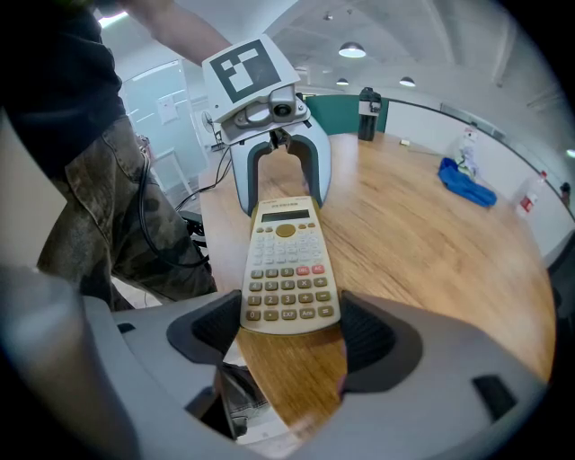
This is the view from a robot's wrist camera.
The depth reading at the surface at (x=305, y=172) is 7.5 inches.
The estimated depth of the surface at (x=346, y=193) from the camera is 8.1 inches.
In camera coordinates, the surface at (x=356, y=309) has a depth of 2.4 inches.
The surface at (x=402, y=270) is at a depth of 4.3 inches.
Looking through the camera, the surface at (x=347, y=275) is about 4.6 inches away.
